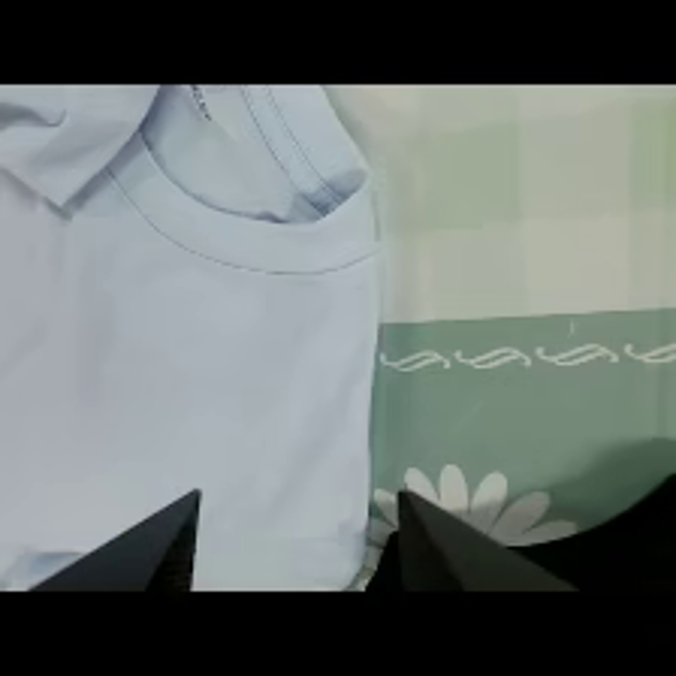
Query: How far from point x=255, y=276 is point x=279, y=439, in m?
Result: 0.090 metres.
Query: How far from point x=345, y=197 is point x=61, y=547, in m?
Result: 0.300 metres.
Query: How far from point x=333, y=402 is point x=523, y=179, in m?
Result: 0.138 metres.
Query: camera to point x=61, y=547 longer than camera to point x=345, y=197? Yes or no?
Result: Yes.
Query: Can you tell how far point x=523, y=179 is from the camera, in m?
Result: 0.288 metres.
